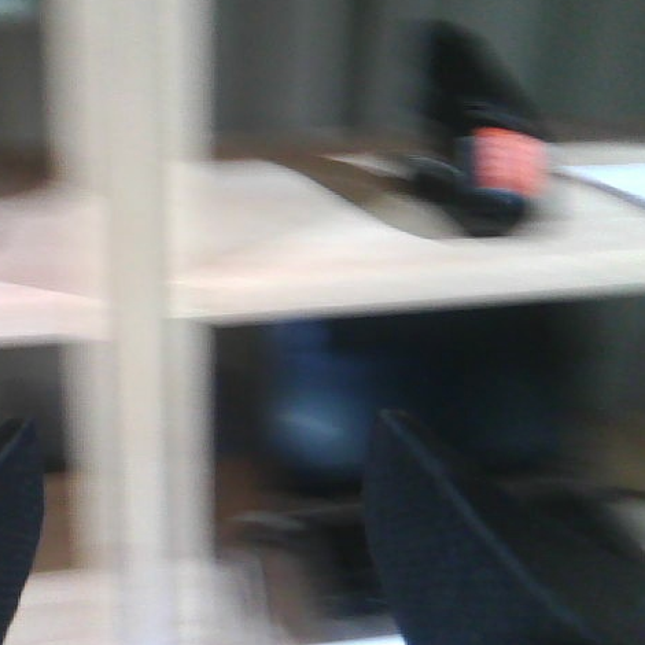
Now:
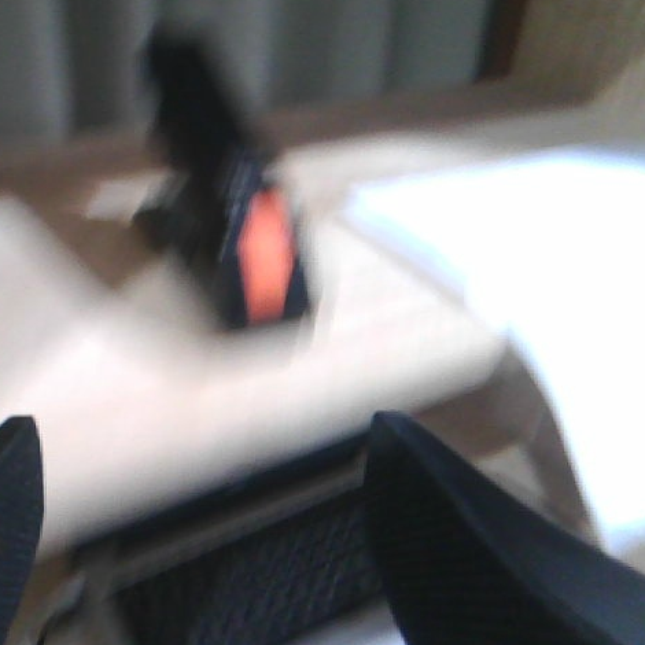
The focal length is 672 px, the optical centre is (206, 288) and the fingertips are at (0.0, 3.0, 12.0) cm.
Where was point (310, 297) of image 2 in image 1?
[549, 212]
